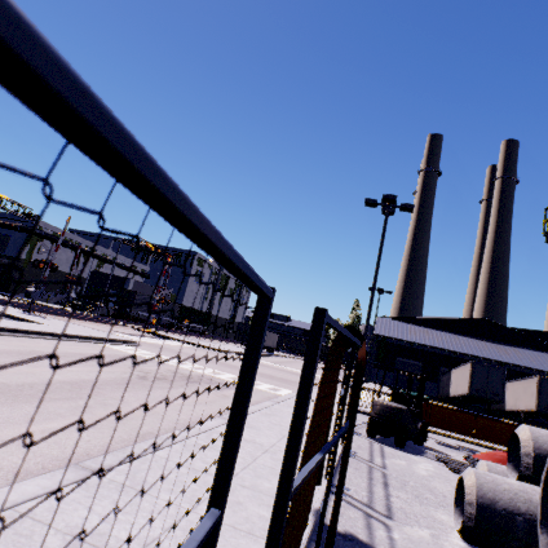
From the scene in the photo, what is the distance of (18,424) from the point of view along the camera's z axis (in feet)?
22.6

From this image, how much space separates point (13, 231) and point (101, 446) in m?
61.5

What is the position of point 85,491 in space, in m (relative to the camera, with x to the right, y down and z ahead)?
(-2.01, 2.30, 4.53)

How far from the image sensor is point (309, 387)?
158cm

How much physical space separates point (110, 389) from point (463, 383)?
33.7 meters

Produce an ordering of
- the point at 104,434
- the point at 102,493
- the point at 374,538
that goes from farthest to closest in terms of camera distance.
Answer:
the point at 104,434 > the point at 374,538 > the point at 102,493

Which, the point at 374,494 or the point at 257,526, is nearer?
the point at 257,526

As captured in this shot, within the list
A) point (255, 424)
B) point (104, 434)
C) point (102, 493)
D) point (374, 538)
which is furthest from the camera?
point (255, 424)

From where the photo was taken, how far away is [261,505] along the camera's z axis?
17.5 ft

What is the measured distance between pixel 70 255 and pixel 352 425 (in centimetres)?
7014

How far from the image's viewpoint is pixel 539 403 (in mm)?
33611

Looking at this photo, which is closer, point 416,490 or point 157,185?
point 157,185

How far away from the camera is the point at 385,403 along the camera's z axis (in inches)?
507

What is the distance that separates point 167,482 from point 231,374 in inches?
725

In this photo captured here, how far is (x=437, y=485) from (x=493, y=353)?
4128cm

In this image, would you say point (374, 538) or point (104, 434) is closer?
point (374, 538)

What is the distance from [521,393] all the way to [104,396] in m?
38.0

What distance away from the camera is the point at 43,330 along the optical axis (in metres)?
19.7

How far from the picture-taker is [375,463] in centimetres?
986

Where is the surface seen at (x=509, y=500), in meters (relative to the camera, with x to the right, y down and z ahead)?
(3.34, 3.20, 6.14)

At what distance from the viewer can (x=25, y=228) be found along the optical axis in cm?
5509

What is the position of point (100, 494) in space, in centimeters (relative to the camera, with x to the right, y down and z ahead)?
(-186, 234, 455)

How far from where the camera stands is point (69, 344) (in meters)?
18.9
